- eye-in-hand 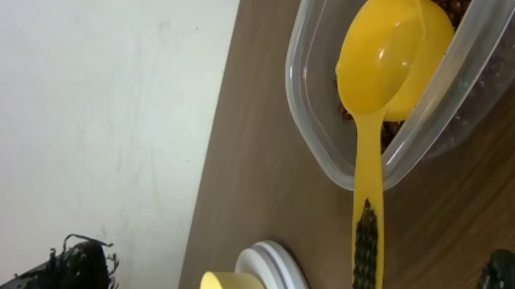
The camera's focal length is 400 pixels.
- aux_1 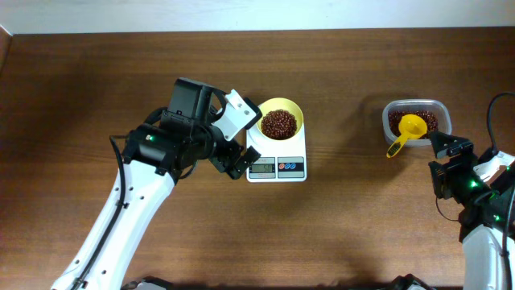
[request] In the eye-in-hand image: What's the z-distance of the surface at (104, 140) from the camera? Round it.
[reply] The estimated depth of the surface at (104, 140) from the camera is 25 in.
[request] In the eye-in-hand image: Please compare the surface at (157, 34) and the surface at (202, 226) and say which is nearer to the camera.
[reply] Between the surface at (202, 226) and the surface at (157, 34), the nearer to the camera turns out to be the surface at (157, 34).
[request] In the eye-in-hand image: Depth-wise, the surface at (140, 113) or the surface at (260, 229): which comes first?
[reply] Between the surface at (260, 229) and the surface at (140, 113), the nearer to the camera turns out to be the surface at (260, 229).
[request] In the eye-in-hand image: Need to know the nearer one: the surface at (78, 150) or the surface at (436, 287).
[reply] Of the two, the surface at (78, 150) and the surface at (436, 287), the one nearest the camera is the surface at (436, 287).
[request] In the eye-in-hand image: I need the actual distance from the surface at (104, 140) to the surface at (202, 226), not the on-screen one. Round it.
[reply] Straight-line distance, the surface at (104, 140) to the surface at (202, 226): 10 in.
